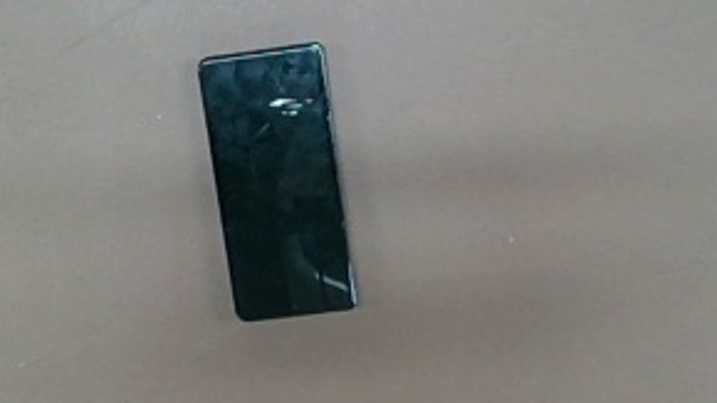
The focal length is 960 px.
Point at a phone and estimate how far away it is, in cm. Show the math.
Location: (265, 100)
Edges: (260, 50), (294, 314)
Size in pixels = √((294 − 260)² + (314 − 50)²) = 266 px
Real size ≈ 15.8 cm
Depth = focal length × real size / size in pixels = 960 × 15.8 / 266 = 57.0 cm
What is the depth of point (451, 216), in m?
0.566
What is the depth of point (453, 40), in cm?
54.4
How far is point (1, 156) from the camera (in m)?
0.559
